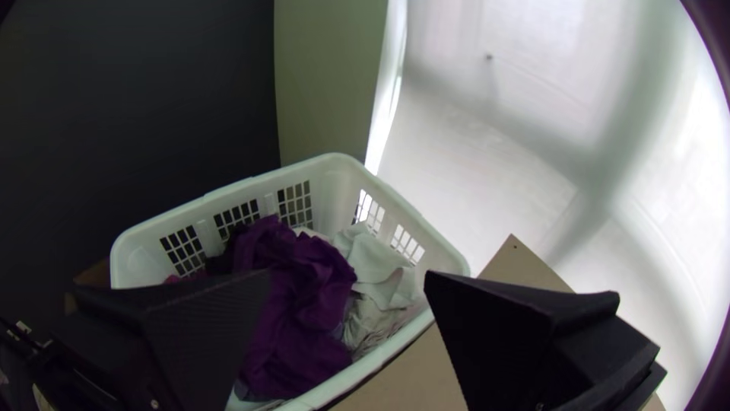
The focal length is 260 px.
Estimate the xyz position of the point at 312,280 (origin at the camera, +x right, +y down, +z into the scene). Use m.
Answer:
(-0.052, 0.107, 0.388)

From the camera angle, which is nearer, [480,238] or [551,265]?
[551,265]

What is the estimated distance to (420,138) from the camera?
59.4cm

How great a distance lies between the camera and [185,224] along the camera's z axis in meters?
0.444

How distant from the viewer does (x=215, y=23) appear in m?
0.623

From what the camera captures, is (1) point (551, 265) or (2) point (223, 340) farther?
(1) point (551, 265)

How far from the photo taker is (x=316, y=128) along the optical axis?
2.850 feet

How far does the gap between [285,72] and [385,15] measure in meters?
0.505

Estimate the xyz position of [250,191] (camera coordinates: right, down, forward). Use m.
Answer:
(-0.193, -0.038, 0.504)

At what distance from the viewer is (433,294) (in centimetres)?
9.8

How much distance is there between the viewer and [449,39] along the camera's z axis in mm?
409

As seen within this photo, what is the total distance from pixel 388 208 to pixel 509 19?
44.8 cm

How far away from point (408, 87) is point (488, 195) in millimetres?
303

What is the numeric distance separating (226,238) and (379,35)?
22.68 inches

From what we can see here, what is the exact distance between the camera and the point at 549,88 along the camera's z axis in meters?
0.315

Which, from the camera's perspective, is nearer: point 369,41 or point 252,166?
point 369,41

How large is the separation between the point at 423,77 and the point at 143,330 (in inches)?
23.62

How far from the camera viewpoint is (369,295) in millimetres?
464

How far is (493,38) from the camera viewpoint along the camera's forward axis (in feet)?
1.131

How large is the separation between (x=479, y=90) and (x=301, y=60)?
23.31 inches

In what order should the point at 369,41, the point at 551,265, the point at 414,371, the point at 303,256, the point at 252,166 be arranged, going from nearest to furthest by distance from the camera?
the point at 414,371 → the point at 303,256 → the point at 551,265 → the point at 369,41 → the point at 252,166

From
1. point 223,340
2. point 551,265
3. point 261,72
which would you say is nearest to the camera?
point 223,340

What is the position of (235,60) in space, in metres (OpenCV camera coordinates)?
(-0.395, -0.532, 0.762)
